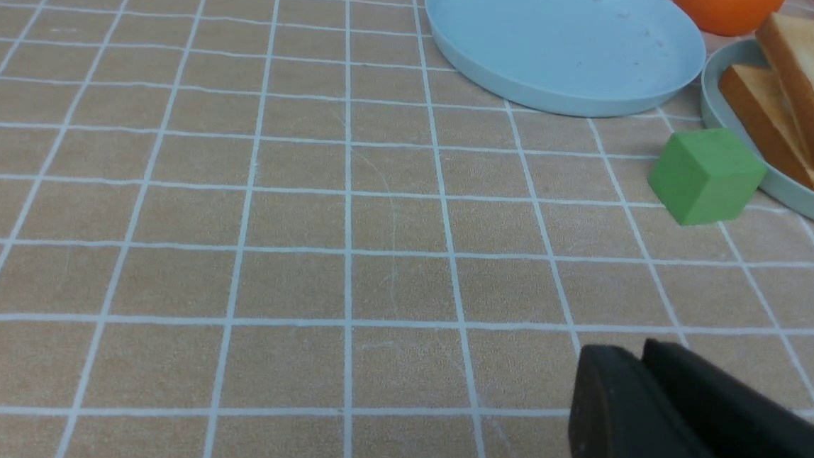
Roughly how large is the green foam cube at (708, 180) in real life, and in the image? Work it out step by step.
Physical size ≈ 5.3 cm
Opposite edges: (668, 139), (740, 213)
Apparent size = √((740 − 668)² + (213 − 139)²) = 103 px
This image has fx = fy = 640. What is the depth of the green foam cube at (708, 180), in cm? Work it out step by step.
Depth = focal length × physical size ÷ apparent size = 640 × 5.3 ÷ 103 = 32.9 cm
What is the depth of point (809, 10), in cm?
50.3
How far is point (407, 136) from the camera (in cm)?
35.9
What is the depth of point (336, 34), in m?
0.431
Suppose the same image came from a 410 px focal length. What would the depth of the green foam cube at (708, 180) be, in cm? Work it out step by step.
Depth = focal length × physical size ÷ apparent size = 410 × 5.3 ÷ 103 = 21.1 cm
